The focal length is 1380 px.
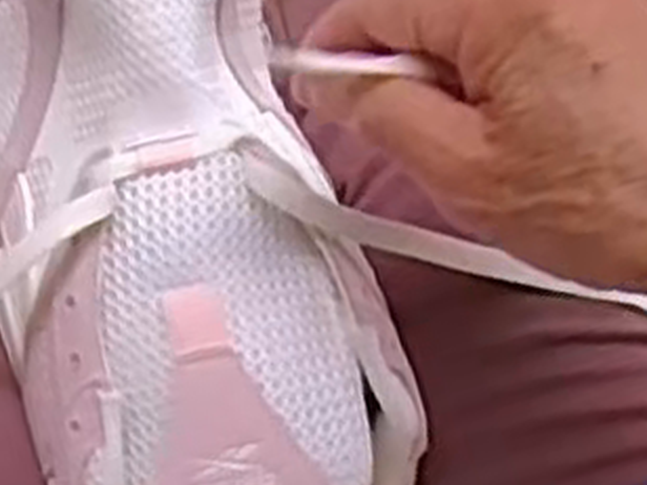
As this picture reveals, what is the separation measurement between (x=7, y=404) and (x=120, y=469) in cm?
5.3

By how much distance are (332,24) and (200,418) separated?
10.9cm

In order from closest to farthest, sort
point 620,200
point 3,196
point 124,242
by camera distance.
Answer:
1. point 620,200
2. point 124,242
3. point 3,196

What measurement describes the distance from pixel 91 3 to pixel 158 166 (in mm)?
50

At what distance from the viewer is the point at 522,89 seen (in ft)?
0.99

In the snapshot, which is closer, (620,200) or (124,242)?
(620,200)

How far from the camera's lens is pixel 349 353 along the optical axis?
383 millimetres

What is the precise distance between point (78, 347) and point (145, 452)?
1.35 inches

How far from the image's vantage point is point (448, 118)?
12.54 inches

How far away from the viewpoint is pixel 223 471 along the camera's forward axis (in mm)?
365

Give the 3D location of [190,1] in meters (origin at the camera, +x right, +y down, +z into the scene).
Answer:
(-0.038, -0.068, 0.388)

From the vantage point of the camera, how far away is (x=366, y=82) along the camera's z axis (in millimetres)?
335

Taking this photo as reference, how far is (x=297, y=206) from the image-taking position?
38.5 centimetres

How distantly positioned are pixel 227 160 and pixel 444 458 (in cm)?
11.6

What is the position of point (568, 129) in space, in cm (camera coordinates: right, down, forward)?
(5.1, -2.4, 29.8)

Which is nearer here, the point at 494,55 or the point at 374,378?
the point at 494,55

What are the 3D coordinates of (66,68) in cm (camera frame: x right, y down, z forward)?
(-7.6, -5.1, 40.2)

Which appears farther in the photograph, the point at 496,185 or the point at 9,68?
the point at 9,68

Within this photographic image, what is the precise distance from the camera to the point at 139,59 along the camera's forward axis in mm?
385

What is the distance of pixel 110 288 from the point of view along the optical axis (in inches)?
14.70

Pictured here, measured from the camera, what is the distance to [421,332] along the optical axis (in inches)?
16.66

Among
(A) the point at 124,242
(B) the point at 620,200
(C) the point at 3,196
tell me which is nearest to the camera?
(B) the point at 620,200

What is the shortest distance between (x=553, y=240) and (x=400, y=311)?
12.5 cm
